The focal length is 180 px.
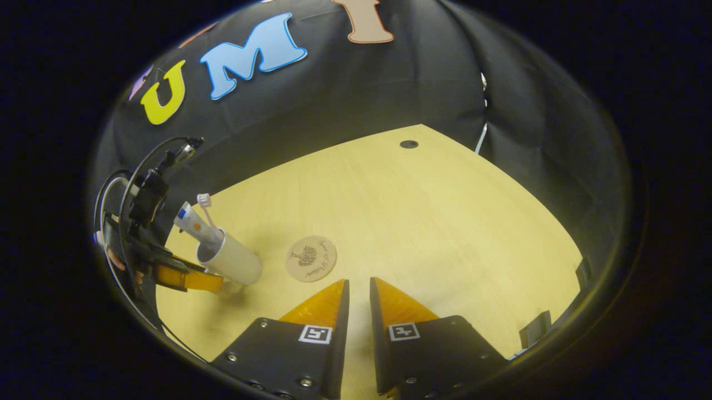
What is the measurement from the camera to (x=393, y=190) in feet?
1.136

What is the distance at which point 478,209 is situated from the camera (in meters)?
0.259

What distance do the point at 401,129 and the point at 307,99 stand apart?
33.2 cm

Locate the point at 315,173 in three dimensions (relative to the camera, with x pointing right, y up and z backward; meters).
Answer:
(-0.093, 0.132, -0.467)

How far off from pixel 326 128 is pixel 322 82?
171mm

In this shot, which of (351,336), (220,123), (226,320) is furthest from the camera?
(220,123)

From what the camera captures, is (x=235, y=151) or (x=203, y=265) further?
(x=235, y=151)

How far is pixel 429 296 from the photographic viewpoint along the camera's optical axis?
19.2 cm

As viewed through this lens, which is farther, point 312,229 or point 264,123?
point 264,123

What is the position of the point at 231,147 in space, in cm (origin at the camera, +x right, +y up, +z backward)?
(-39.8, 26.5, -47.3)

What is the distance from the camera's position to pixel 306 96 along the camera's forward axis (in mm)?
401

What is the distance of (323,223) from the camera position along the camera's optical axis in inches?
12.98

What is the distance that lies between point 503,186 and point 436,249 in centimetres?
22.7

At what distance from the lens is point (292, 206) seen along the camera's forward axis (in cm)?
38.9

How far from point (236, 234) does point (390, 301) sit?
39.8 cm

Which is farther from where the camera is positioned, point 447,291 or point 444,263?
point 444,263

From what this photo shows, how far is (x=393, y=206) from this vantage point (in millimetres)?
316

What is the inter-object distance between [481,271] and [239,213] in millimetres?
546

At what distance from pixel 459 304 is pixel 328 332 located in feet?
0.606

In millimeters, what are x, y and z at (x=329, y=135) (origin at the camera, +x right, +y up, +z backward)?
(-68, 296, -525)

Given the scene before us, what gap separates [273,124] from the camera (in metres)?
0.451

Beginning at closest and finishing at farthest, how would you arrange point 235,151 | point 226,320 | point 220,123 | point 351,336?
point 351,336, point 226,320, point 220,123, point 235,151

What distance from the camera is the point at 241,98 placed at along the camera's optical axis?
34.8cm
